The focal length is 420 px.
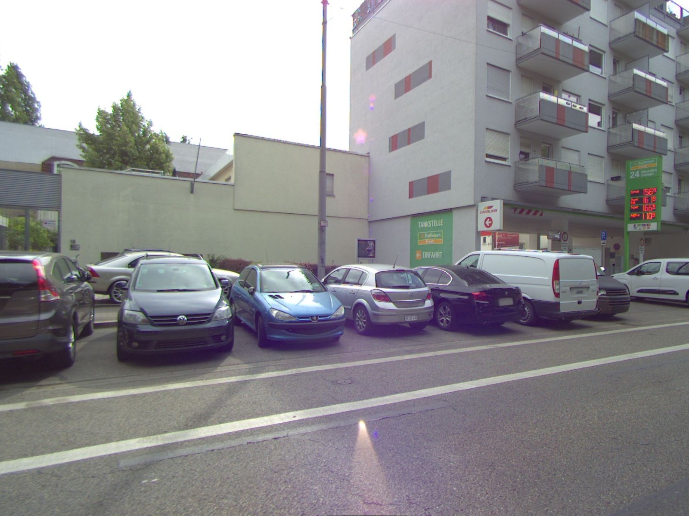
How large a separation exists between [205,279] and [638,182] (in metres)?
20.1

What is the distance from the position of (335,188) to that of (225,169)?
25.5 feet

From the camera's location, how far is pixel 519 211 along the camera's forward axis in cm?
2151

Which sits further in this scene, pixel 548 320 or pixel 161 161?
pixel 161 161

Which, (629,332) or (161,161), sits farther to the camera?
(161,161)

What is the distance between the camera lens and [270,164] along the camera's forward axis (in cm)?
2375

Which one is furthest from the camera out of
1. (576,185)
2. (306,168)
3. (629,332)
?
(306,168)

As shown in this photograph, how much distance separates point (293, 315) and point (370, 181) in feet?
64.1

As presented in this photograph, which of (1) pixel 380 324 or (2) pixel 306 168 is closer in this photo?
(1) pixel 380 324

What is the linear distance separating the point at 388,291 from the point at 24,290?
593 centimetres

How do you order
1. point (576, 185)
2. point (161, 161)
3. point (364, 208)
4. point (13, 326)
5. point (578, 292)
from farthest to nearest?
point (161, 161), point (364, 208), point (576, 185), point (578, 292), point (13, 326)

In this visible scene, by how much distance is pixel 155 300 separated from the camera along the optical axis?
6.48 metres

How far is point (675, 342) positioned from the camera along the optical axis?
310 inches

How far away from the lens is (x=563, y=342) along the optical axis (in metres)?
8.06

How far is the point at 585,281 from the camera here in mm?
10489

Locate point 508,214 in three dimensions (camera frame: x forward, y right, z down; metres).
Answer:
(23.17, 9.17, -2.33)

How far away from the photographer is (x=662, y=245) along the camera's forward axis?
3123cm

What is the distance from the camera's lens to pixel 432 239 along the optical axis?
20829 millimetres

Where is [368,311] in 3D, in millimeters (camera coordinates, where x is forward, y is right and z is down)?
(8883, 521, 1089)

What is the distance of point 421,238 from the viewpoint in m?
21.6

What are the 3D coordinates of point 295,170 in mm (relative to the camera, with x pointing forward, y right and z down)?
(24412, -2748, -4805)

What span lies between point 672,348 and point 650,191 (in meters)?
14.8

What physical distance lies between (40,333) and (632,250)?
1207 inches
